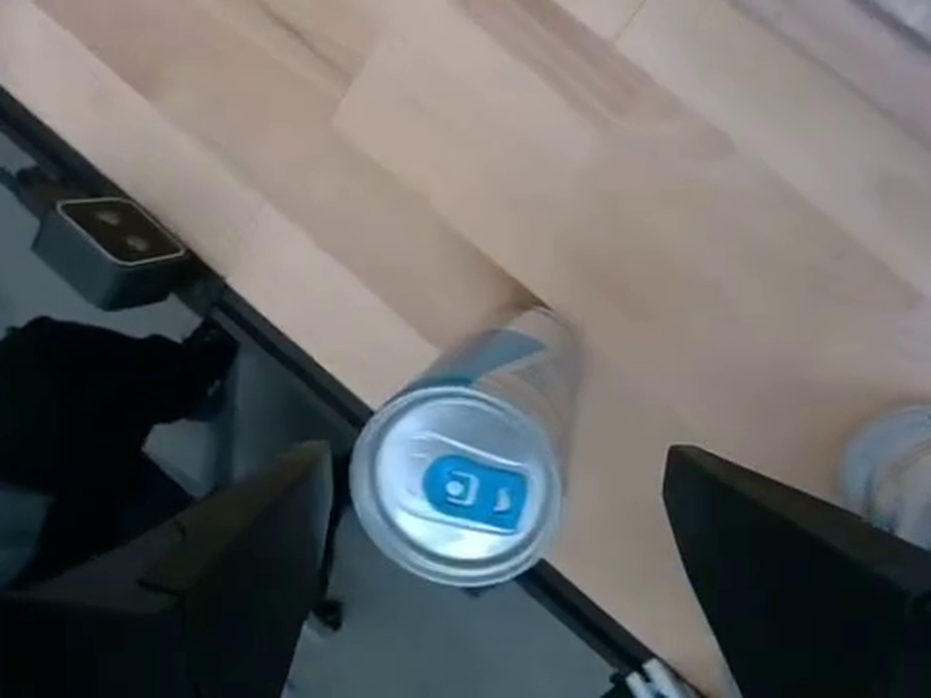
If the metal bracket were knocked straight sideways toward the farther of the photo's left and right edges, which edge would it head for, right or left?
right
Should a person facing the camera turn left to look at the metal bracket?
no
